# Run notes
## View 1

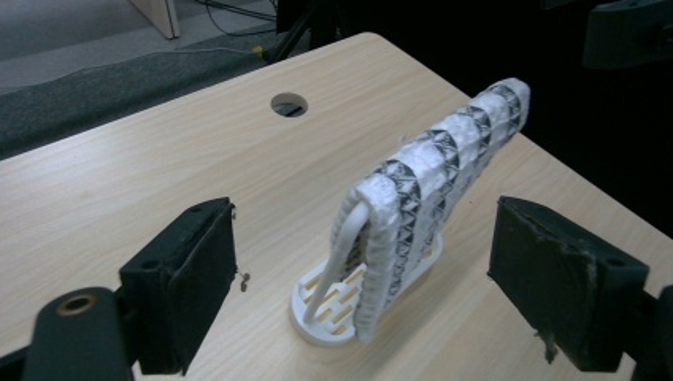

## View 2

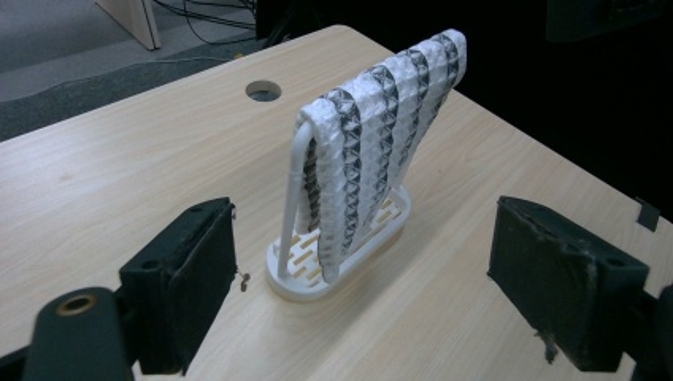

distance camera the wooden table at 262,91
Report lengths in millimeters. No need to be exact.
Depth: 495 millimeters.
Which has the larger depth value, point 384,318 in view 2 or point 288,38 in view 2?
Point 288,38 in view 2 is further.
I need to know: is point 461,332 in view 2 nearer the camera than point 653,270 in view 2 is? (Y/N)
Y.
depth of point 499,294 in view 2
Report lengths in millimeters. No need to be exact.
Roughly 332 millimeters.
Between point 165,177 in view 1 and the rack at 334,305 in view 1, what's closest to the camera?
The closer one is the rack at 334,305 in view 1.
